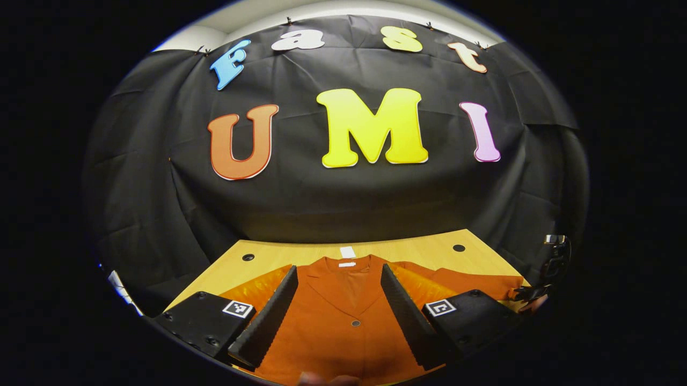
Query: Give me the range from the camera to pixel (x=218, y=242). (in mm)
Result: 705 mm
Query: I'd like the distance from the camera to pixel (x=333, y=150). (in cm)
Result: 53.5 cm
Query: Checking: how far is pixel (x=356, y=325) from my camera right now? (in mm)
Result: 272 mm
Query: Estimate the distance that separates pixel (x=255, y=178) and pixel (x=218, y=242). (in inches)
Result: 20.0 in
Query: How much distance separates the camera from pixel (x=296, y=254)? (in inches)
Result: 24.5 in
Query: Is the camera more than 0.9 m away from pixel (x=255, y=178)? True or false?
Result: false
